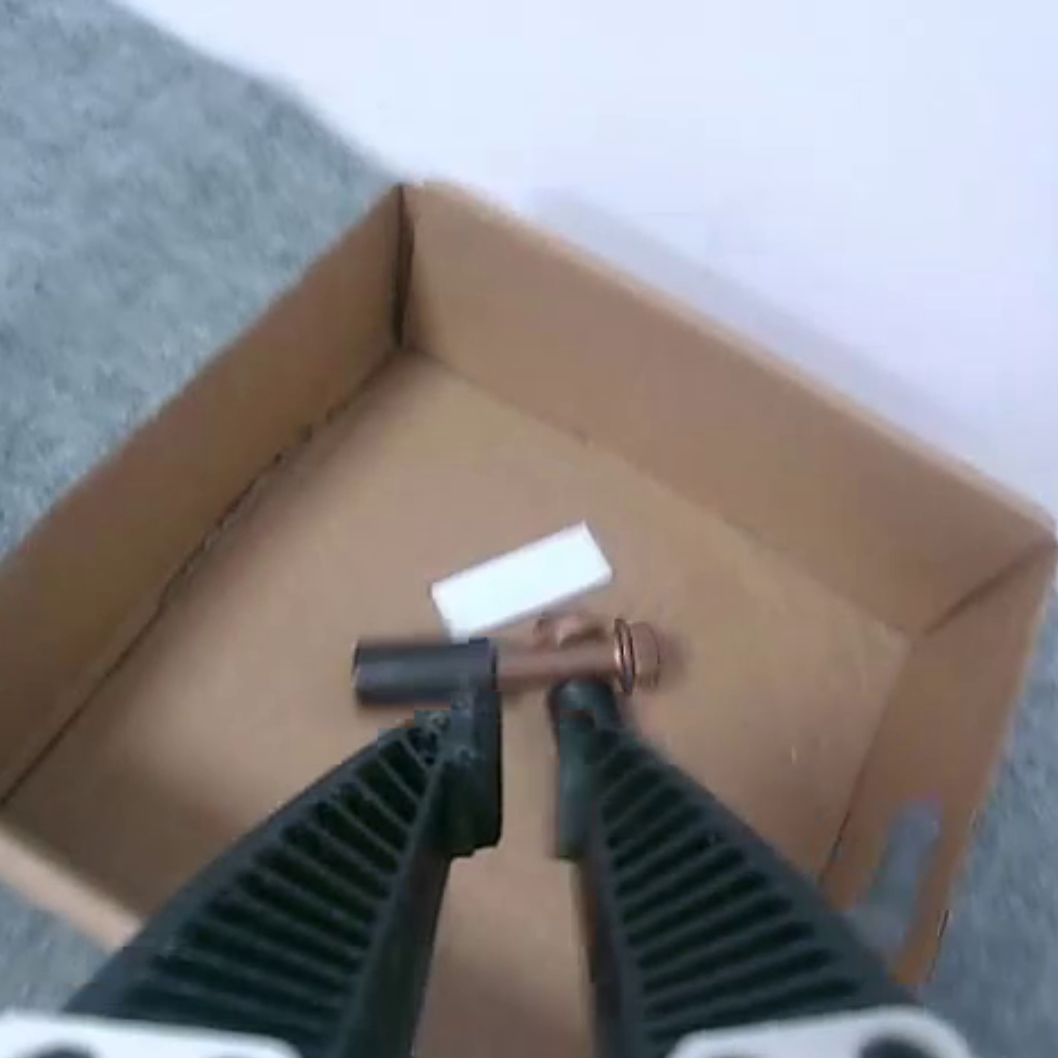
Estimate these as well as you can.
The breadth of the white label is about 0.020 meters.
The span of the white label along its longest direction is 0.051 meters.
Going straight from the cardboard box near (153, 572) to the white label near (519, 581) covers 0.094 meters.
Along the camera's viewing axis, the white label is 0.285 meters out.
